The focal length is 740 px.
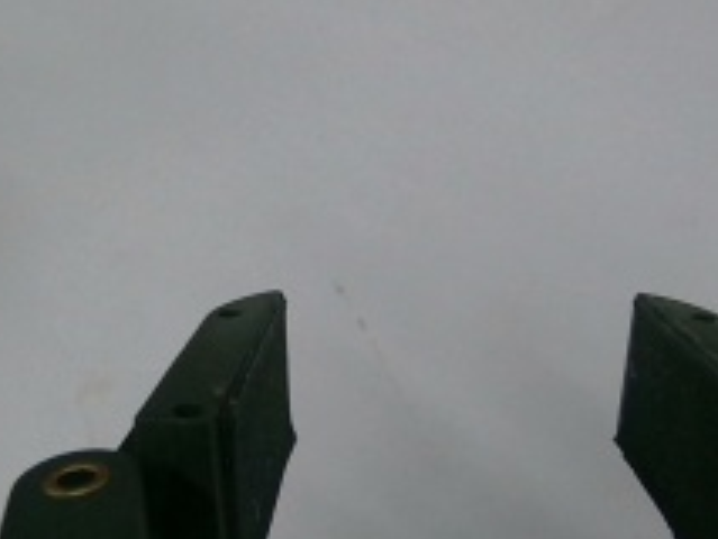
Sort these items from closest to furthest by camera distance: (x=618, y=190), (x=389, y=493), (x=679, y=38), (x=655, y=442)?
(x=655, y=442) < (x=389, y=493) < (x=618, y=190) < (x=679, y=38)

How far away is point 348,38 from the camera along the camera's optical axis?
0.273 meters

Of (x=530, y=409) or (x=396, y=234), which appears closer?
(x=530, y=409)

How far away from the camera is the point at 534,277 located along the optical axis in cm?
19.7

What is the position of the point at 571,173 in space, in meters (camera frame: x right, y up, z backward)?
(0.063, 0.028, -0.218)

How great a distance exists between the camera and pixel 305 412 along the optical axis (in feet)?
0.603

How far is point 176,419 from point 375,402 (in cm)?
11.3

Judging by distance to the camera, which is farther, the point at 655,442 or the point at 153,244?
the point at 153,244

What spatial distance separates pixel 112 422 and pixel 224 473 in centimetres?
12.9

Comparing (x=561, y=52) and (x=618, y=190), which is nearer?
(x=618, y=190)

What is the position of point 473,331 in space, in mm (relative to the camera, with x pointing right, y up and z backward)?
(30, -16, -190)

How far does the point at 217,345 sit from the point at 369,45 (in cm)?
20.2

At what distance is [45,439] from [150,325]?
0.133 ft

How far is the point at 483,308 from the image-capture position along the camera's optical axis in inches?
7.63

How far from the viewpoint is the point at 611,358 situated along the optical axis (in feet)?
0.587

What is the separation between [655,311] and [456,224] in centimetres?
12.0

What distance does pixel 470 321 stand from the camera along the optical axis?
0.630ft

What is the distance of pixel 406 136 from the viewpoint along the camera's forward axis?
0.238 metres

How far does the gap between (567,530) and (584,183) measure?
0.340 ft

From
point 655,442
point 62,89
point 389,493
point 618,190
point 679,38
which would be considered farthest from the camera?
point 62,89

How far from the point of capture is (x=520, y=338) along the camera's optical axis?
0.611ft

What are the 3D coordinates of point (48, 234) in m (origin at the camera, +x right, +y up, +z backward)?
(-0.097, 0.011, -0.237)

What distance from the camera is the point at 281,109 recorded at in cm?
25.6
